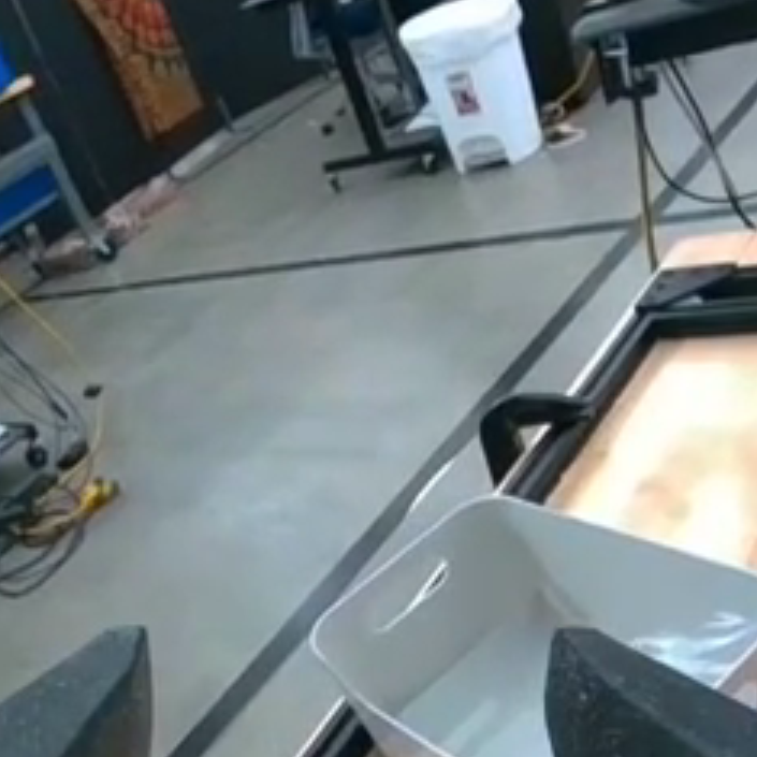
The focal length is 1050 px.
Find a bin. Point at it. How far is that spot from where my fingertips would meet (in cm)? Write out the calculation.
Where the fingertips would meet: at (354, 672), depth ~ 11.0 cm
Bin: at (459, 40), depth ~ 444.5 cm
Forward = object depth - fingertip depth = 444.5 - 11.0 = 433.5 cm
Right of the fingertips ~ 85.3 cm
Down from the fingertips ~ -194.1 cm
Distance = sqrt(forward**2 + right**2 + down**2) = sqrt(433.5**2 + 85.3**2 + (-194.1)**2) = 482.6 cm
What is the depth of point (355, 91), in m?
5.21
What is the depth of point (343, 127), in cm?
614.7
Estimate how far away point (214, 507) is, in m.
2.95
